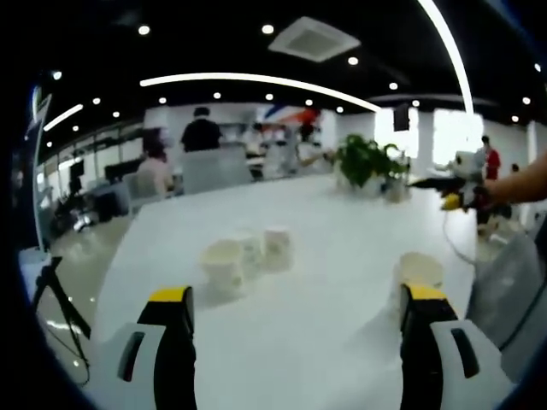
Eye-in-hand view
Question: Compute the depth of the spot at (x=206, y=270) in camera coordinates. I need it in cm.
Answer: 23.8 cm

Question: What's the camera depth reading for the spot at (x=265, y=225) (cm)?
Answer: 55.0 cm

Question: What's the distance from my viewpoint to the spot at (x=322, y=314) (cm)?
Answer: 23.8 cm

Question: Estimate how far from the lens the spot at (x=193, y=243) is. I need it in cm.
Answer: 43.6 cm

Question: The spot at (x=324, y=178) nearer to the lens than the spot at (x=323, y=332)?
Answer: nope

